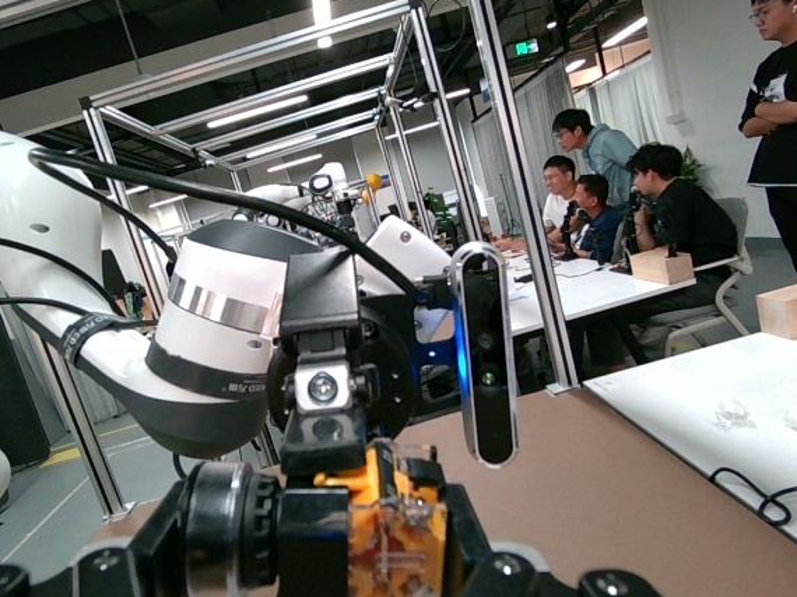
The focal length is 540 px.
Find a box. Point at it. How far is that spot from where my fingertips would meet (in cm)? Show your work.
Where the fingertips would meet: pixel (324, 508), depth ≈ 16.4 cm
Box: pixel (780, 308), depth ≈ 124.1 cm
Forward = object depth − fingertip depth = 124.1 − 16.4 = 107.7 cm
Right of the fingertips ≈ 98.6 cm
Down from the fingertips ≈ -6.6 cm
Straight-line distance = √(forward² + right² + down²) = √(107.7² + 98.6² + (-6.6)²) = 146.2 cm
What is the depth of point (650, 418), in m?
1.056
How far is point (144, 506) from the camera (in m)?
1.358
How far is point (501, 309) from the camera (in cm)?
23.7
